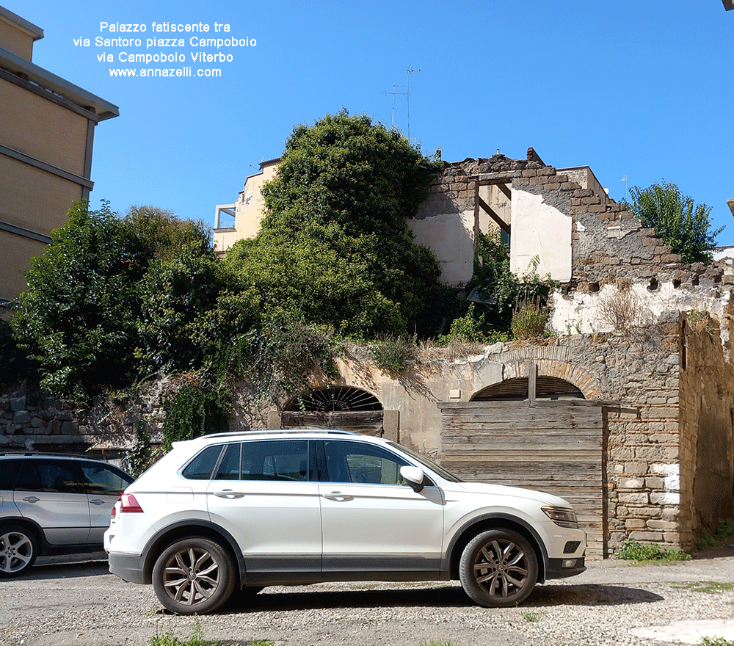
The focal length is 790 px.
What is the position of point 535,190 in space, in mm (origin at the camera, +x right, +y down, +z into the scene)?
(4415, -3472, 20641)

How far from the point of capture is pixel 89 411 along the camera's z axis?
1566 centimetres

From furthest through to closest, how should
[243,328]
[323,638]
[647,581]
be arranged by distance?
[243,328], [647,581], [323,638]

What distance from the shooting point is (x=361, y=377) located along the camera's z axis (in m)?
14.1

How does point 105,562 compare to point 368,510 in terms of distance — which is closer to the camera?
point 368,510

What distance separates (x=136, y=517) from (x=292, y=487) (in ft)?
4.86

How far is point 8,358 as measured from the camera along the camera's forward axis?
16.9 meters

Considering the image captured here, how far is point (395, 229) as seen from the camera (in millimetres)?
20906

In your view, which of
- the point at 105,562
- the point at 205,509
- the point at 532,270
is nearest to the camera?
the point at 205,509

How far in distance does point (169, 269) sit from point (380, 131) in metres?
8.16

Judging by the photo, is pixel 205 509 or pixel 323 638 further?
pixel 205 509

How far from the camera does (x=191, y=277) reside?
15.9 meters

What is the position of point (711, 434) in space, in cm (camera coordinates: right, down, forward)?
(645, 208, 1475)

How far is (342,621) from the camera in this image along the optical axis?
6.68 metres

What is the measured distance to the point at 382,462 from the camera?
7.53 meters

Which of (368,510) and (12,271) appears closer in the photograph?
(368,510)

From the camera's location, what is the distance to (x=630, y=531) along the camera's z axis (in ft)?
38.7

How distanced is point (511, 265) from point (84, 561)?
41.8ft

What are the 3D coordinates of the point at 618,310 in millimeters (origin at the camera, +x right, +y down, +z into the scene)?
(5337, -273, 16719)

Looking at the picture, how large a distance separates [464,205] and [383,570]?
1538 centimetres

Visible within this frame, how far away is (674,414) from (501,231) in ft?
51.8

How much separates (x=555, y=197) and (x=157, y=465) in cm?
1508

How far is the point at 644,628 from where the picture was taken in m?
6.35
